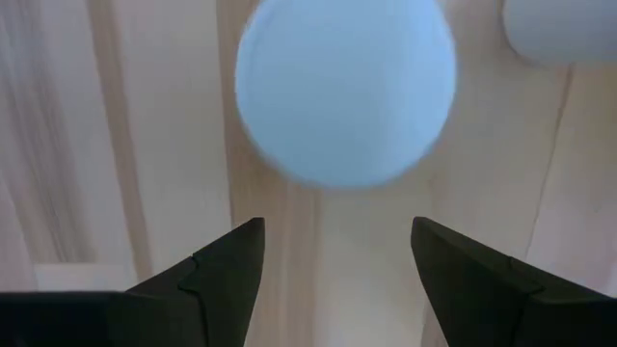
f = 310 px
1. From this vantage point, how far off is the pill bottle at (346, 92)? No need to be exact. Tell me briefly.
Estimated at 5 cm.
